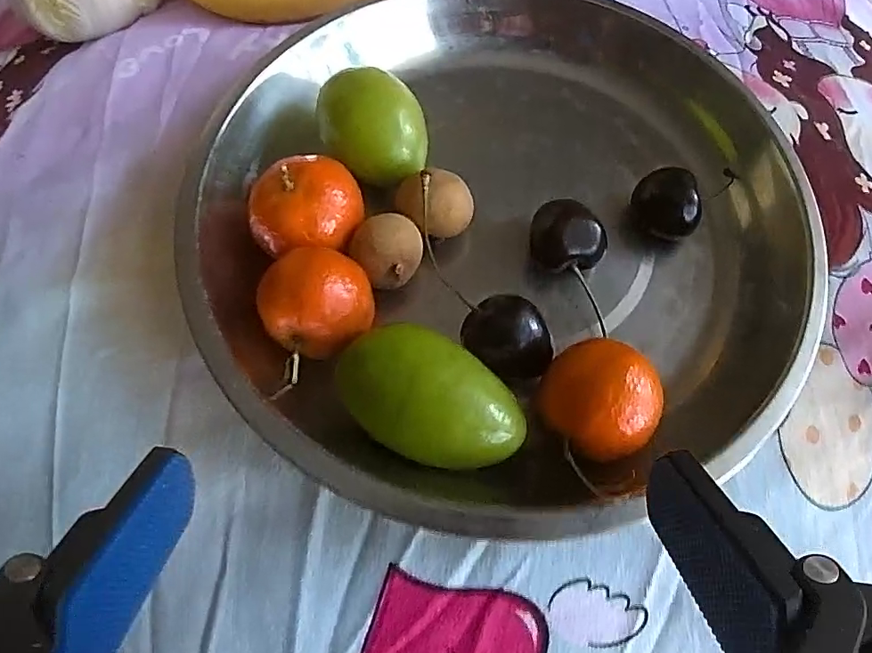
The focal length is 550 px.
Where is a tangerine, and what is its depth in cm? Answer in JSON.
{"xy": [304, 200], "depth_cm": 17.6}
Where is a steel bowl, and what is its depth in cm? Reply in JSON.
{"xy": [550, 92], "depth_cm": 23.8}
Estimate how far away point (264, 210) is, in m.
0.18
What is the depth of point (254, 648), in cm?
13.3
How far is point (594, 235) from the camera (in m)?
0.18
